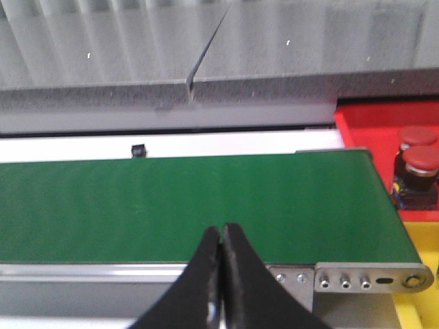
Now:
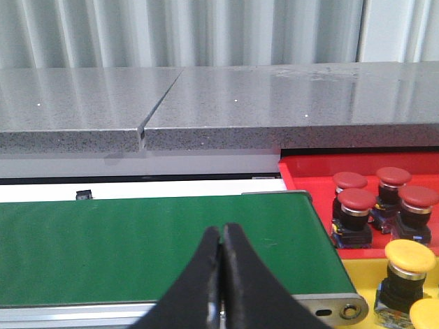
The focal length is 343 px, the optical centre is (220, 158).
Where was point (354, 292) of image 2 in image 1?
[418, 261]
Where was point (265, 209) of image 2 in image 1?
[321, 169]
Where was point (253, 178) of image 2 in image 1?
[306, 128]
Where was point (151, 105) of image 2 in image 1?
[198, 52]
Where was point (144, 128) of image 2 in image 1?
[193, 80]
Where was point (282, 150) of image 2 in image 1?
[338, 99]
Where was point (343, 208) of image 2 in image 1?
[408, 168]
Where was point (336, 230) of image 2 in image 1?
[398, 190]
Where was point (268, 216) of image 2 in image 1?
[324, 177]
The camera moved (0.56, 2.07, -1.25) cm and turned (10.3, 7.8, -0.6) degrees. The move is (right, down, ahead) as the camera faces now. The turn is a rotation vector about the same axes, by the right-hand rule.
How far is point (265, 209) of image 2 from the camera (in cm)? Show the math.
In image 1: (321, 169)
Lens distortion: small
Without the rotation = (321, 169) rotated by (-10.3, -7.8, 0.6) degrees = (273, 231)
Parallax in y = 231 − 209 = 22 px
Pixels from centre = 231 − 158 = 73 px
Depth = (focal length × move down − pixels from centre × move ahead) / parallax = (343 × 2.07 − 73 × (-1.25)) / 22 = (710.01 − (-91.25)) / 22 = 801.26 / 22 = 36.4 cm
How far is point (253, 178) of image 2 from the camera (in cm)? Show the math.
In image 1: (306, 128)
Lens distortion: small
Without the rotation = (306, 128) rotated by (-10.3, -7.8, 0.6) degrees = (258, 191)
Parallax in y = 191 − 178 = 13 px
Pixels from centre = 191 − 158 = 33 px
Depth = (focal length × move down − pixels from centre × move ahead) / parallax = (343 × 2.07 − 33 × (-1.25)) / 13 = (710.01 − (-41.25)) / 13 = 751.26 / 13 = 57.8 cm
